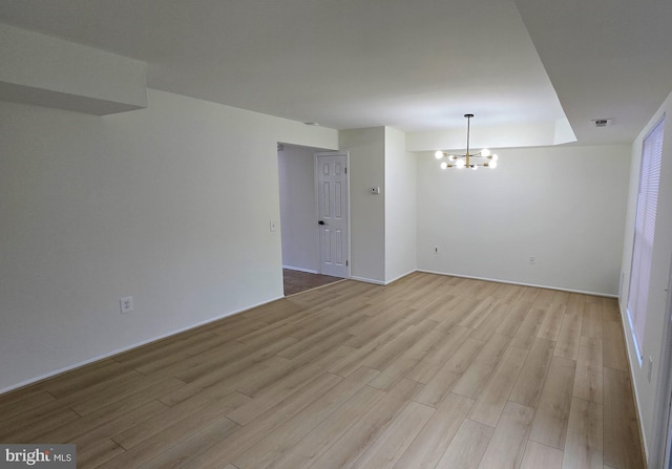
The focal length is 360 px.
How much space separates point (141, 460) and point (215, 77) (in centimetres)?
279

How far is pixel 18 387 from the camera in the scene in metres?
2.83

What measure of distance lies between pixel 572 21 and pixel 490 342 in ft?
10.3

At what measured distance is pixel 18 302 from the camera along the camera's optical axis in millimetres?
2799

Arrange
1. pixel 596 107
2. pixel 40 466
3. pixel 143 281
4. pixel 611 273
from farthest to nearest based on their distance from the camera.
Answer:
pixel 611 273 → pixel 143 281 → pixel 596 107 → pixel 40 466

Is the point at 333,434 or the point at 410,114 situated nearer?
the point at 333,434

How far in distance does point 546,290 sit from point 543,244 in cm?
69

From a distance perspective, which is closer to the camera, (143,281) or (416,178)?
(143,281)

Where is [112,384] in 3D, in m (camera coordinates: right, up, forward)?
(-1.79, -1.20, 2.92)

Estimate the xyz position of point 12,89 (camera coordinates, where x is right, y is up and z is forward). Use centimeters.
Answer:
(-207, 93, 233)

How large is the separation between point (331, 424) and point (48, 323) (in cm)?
242

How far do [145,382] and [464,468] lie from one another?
2.45 m

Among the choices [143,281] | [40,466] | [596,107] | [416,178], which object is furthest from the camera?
[416,178]

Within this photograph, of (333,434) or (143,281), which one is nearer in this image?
(333,434)

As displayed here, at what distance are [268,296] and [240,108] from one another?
2.43 metres

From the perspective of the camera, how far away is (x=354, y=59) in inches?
101

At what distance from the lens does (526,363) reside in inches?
129

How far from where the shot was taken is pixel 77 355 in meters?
3.16

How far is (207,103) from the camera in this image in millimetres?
3959

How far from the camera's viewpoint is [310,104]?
3.98m

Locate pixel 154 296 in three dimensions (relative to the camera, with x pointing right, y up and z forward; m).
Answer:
(-1.83, -0.62, 3.68)

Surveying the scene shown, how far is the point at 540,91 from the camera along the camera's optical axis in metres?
3.38

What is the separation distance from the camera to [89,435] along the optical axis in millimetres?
2326
